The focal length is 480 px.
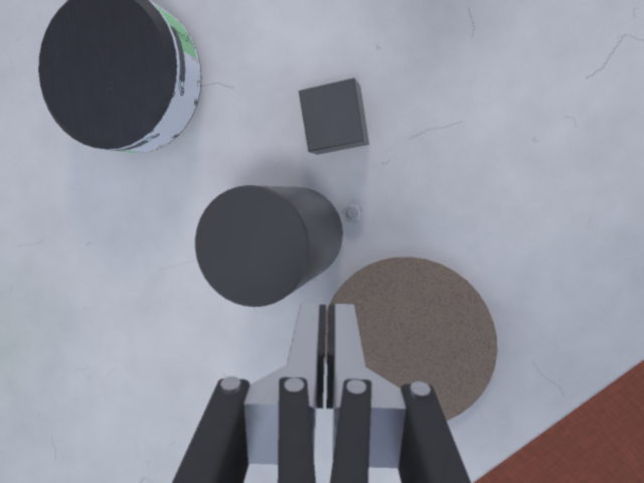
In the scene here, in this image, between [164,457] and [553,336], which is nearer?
[553,336]

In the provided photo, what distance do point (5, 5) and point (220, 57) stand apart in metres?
0.152

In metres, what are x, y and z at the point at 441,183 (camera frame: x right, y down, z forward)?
(0.062, -0.030, 0.253)

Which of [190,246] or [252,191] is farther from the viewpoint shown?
[190,246]

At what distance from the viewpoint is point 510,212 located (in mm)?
246

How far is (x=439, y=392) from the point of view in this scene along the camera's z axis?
260 mm

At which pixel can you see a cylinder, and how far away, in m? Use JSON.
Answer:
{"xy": [266, 242], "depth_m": 0.203}

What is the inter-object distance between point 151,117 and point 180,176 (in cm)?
4.5

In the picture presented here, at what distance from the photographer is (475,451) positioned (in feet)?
0.860

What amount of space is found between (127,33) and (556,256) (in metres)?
0.246

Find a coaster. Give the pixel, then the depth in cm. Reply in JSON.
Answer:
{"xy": [423, 328], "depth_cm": 25.8}

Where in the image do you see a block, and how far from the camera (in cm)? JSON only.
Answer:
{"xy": [334, 117], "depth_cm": 24.2}

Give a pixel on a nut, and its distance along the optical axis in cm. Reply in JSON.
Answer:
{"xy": [346, 212], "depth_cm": 26.3}

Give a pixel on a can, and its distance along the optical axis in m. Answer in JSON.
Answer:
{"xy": [119, 73], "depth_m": 0.252}

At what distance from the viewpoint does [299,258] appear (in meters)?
0.200

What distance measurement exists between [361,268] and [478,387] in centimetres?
8.8

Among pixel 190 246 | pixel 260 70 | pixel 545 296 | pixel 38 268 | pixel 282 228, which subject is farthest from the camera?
pixel 38 268

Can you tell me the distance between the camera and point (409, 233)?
259 mm

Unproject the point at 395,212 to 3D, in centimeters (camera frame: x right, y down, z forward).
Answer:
(4.0, -1.5, 26.0)

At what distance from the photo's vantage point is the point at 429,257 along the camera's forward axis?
25.8 cm

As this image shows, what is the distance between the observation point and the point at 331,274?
27.2 centimetres

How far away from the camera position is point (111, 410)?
0.316 m
